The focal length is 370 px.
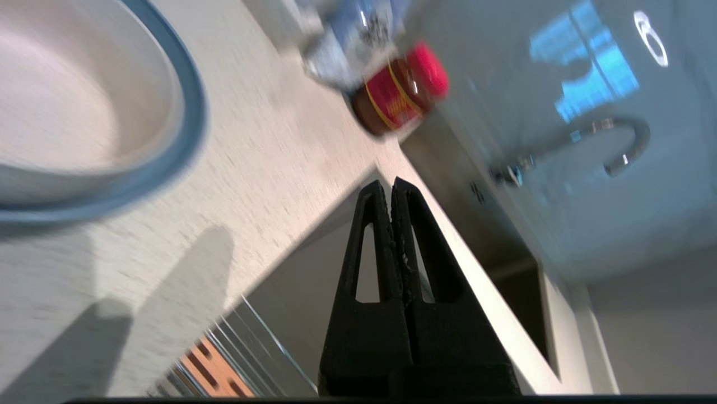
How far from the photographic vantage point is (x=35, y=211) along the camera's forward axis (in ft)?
0.556

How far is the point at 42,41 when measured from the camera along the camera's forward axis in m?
0.226

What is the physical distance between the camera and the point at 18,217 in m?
0.164

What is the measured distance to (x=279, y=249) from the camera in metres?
0.297
